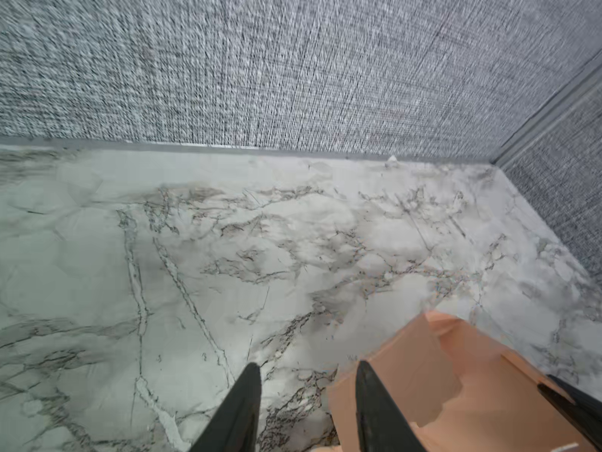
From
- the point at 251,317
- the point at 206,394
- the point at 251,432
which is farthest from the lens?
the point at 251,317

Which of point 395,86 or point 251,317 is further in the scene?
point 395,86

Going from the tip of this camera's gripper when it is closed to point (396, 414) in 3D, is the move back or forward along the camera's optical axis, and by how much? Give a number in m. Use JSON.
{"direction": "back", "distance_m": 0.027}

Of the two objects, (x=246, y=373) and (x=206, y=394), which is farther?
(x=206, y=394)

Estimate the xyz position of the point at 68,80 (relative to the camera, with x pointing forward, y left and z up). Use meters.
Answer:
(0.274, 0.247, 0.145)

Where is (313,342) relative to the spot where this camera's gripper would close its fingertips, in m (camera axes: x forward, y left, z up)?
(0.155, -0.012, -0.057)

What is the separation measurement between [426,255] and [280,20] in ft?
1.127

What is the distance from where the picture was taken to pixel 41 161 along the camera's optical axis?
0.257 meters

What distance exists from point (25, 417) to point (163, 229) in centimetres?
15.4

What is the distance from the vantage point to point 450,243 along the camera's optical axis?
0.398 metres

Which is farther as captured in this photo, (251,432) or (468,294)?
(468,294)

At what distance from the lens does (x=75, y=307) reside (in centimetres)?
20.3

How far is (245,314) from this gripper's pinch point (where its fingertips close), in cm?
16.1

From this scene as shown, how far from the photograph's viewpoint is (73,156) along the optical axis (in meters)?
0.272

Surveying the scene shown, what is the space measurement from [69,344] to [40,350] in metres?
0.016

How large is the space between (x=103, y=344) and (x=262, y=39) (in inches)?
12.96

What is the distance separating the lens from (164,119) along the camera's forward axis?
335 mm

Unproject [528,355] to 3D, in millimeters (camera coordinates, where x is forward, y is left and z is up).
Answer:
(328, -304, -161)

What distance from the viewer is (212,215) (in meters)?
0.290

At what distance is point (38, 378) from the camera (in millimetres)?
174

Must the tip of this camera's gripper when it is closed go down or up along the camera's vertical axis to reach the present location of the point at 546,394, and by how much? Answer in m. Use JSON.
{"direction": "down", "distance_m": 0.032}

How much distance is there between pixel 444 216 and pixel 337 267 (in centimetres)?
24.6

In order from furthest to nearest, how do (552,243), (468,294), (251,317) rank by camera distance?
(552,243)
(468,294)
(251,317)

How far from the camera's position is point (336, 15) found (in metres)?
0.311

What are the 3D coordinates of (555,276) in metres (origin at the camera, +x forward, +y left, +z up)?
(0.450, -0.462, -0.086)

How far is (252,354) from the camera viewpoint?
22.6cm

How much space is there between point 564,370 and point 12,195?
0.662 metres
